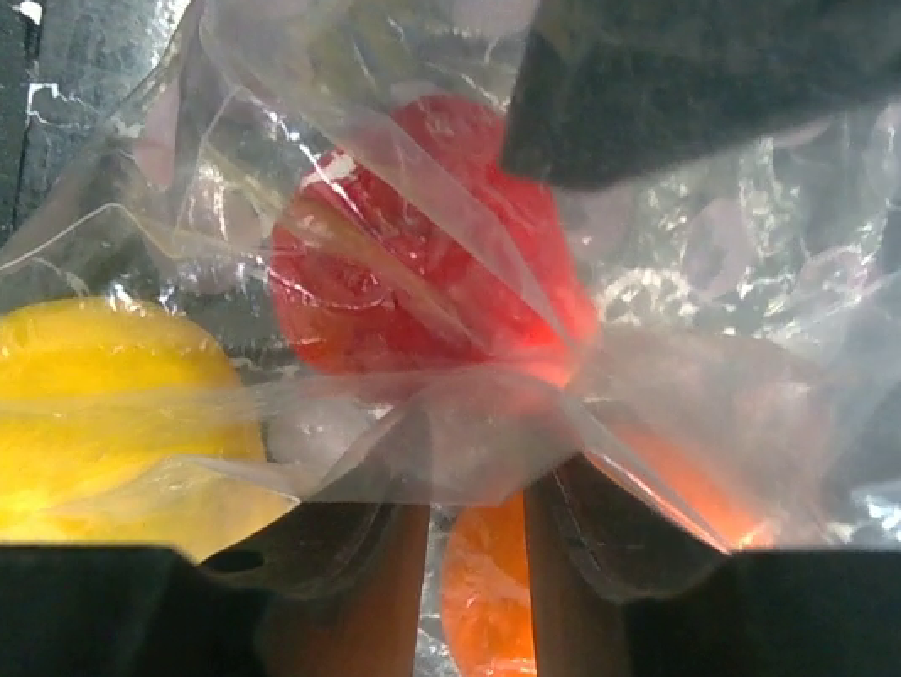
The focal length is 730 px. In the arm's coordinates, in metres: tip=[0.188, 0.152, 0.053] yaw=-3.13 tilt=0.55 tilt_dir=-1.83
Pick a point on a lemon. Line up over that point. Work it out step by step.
Lemon: at (53, 446)
Spot straight below the gripper: (447, 347)
Error right in the image ≈ -0.079 m
Error up in the image ≈ 0.002 m
Image right, in the arm's axes = (cos(yaw), sin(yaw)) = (cos(-3.13), sin(-3.13)) = (-1.000, -0.012)
Image up, in the arm's axes = (-sin(yaw), cos(yaw)) = (0.012, -1.000)
Move = error right × image right + error up × image up = -0.079 × (-1.000, -0.012) + 0.002 × (0.012, -1.000) = (0.079, -0.001) m
Target = tip + move = (0.188, 0.152) + (0.079, -0.001) = (0.267, 0.151) m
Distance to move = √(0.079² + (-0.001)²) = 0.079 m
Lined up before moving (within 0.02 m)? 0.079 ≥ 0.02, so no
